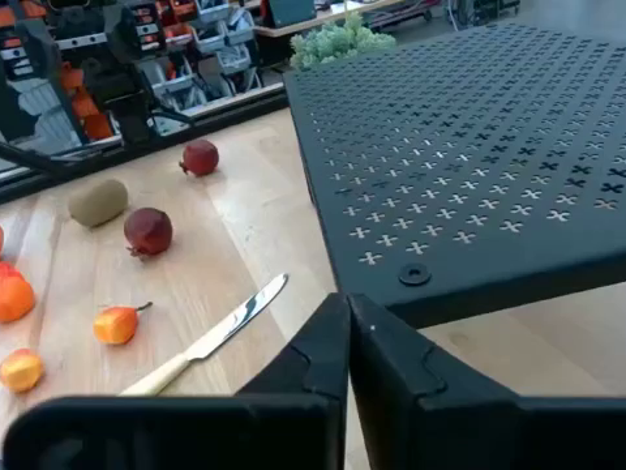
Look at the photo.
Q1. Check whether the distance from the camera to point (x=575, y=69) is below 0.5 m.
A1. yes

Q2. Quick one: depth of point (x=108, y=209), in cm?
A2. 51 cm

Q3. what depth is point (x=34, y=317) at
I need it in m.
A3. 0.38 m

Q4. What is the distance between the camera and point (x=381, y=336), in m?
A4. 0.08 m

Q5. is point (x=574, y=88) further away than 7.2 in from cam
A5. yes

